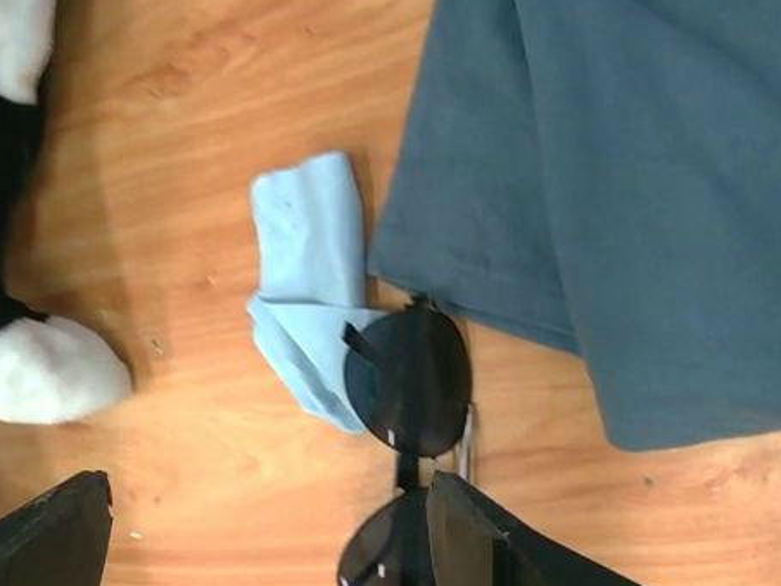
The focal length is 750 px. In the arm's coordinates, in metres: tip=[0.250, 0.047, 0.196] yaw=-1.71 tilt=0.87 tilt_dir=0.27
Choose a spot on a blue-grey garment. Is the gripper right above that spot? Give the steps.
Blue-grey garment: at (712, 194)
Where the gripper would land: (466, 406)
Error right in the picture ≈ 0.084 m
Error up in the picture ≈ 0.073 m
Picture right, in the arm's axes = (cos(yaw), sin(yaw)) = (cos(-1.71), sin(-1.71)) = (-0.139, -0.990)
Picture up, in the arm's axes = (-sin(yaw), cos(yaw)) = (0.990, -0.139)
Move = error right * picture right + error up * picture up = 0.084 * (-0.139, -0.990) + 0.073 * (0.990, -0.139) = (0.061, -0.093) m
Goal = tip + move = (0.250, 0.047) + (0.061, -0.093) = (0.311, -0.046) m
Length of the move = sqrt(0.061^2 + (-0.093)^2) = 0.111 m
Lined up (within 0.02 m)? 0.111 >= 0.02, so no
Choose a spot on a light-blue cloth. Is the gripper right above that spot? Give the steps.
Light-blue cloth: at (304, 303)
Where the gripper would land: (466, 406)
Error right in the picture ≈ -0.071 m
Error up in the picture ≈ 0.043 m
Picture right, in the arm's axes = (cos(yaw), sin(yaw)) = (cos(-1.71), sin(-1.71)) = (-0.139, -0.990)
Picture up, in the arm's axes = (-sin(yaw), cos(yaw)) = (0.990, -0.139)
Move = error right * picture right + error up * picture up = -0.071 * (-0.139, -0.990) + 0.043 * (0.990, -0.139) = (0.052, 0.064) m
Goal = tip + move = (0.250, 0.047) + (0.052, 0.064) = (0.302, 0.111) m
Length of the move = sqrt(0.052^2 + 0.064^2) = 0.082 m
Lined up (within 0.02 m)? 0.082 >= 0.02, so no
